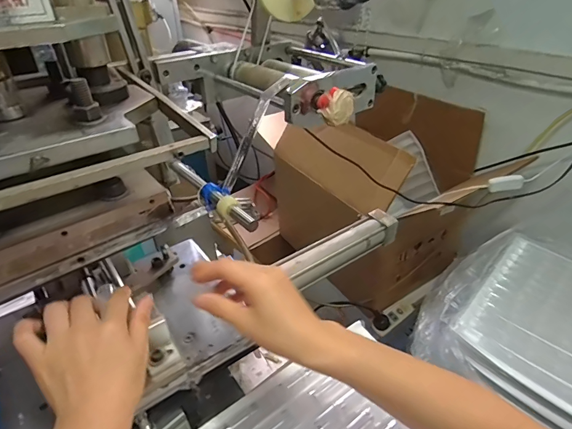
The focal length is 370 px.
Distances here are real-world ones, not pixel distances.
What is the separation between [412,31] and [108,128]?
95.1 centimetres

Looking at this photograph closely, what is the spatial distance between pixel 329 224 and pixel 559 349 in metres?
0.583

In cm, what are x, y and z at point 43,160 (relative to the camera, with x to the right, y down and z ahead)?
(-16.1, -3.6, 24.7)

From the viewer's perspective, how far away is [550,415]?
0.529 meters

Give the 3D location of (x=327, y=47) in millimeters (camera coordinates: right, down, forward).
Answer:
(130, -517, 1144)

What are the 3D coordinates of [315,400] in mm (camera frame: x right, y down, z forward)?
(35, 218, 435)

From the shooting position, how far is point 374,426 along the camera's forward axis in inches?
16.00

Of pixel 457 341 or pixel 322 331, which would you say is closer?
pixel 322 331

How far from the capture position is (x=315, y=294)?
42.61 inches

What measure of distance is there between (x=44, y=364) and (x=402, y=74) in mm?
1060

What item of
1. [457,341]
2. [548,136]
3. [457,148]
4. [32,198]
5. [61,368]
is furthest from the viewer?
[457,148]

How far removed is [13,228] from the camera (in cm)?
28.3

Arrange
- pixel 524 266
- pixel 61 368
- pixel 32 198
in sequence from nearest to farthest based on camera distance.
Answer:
1. pixel 32 198
2. pixel 61 368
3. pixel 524 266

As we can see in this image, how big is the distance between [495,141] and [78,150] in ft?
3.360

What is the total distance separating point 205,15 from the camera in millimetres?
1637

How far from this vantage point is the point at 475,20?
907 millimetres

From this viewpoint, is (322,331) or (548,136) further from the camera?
(548,136)

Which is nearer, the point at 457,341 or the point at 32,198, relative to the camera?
the point at 32,198

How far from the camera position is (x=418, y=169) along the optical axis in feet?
3.478

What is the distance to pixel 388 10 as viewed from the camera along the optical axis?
998 mm

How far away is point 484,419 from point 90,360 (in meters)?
0.309

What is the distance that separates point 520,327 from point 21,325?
0.666 m

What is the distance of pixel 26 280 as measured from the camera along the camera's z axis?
0.967 ft
